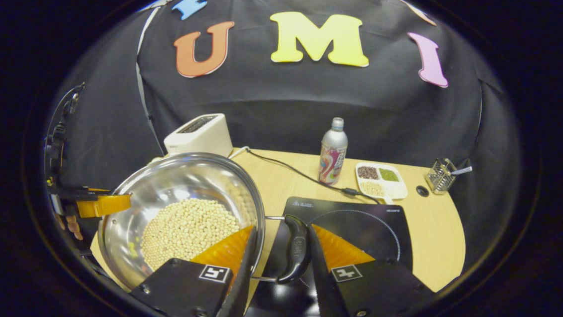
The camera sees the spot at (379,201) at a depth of 347 millimeters.
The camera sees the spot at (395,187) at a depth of 372 millimeters.
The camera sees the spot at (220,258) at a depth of 77 millimeters.
